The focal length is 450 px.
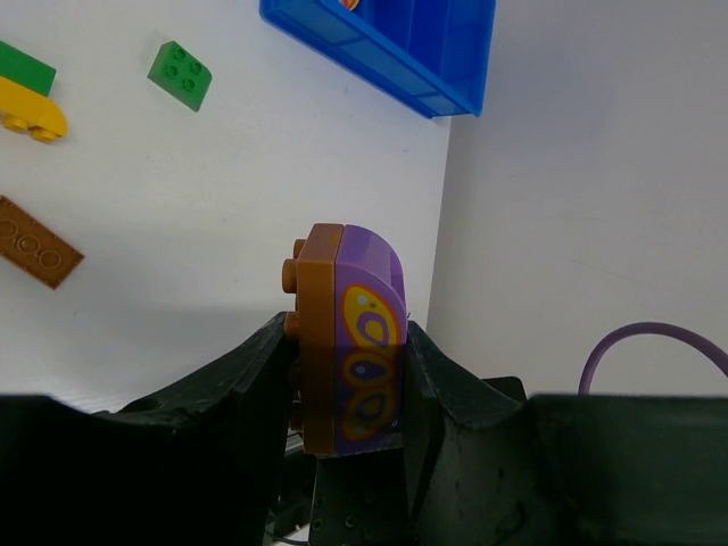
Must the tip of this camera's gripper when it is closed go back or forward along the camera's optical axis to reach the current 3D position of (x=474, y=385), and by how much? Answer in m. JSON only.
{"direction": "back", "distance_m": 0.061}

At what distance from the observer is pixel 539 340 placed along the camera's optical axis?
69.0cm

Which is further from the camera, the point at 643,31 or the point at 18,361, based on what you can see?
the point at 643,31

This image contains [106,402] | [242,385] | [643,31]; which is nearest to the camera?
[242,385]

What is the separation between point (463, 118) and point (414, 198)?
0.672 ft

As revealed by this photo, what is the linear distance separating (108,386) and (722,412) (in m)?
0.413

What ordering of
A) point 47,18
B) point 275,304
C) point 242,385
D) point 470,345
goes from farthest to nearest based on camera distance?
point 470,345 > point 275,304 > point 47,18 > point 242,385

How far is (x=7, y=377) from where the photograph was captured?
30.8cm

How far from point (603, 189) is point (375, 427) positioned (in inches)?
24.87

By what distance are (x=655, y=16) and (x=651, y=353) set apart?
17.92 inches

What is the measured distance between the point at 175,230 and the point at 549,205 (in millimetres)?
541

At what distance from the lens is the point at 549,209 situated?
683mm

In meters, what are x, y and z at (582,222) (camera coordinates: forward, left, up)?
(0.653, -0.322, 0.080)

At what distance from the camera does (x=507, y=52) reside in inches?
28.77

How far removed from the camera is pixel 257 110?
0.442 m

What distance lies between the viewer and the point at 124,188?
1.157 feet

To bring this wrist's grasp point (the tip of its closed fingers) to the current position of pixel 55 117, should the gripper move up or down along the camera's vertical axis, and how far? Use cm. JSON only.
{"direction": "up", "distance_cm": 11.9}

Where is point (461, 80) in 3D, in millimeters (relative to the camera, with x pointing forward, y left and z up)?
(654, -143, 290)

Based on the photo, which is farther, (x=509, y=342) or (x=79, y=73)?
(x=509, y=342)

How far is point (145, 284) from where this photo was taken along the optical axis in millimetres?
376

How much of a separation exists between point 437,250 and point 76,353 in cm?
58.7

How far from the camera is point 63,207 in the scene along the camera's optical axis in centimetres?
32.1

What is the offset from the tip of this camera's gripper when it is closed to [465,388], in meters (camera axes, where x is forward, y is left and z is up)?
(-0.063, -0.026, -0.005)

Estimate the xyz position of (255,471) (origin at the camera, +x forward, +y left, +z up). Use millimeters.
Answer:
(95, 23, -42)

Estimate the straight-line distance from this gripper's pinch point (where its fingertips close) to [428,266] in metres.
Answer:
0.608

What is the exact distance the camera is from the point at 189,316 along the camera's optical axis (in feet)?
1.353
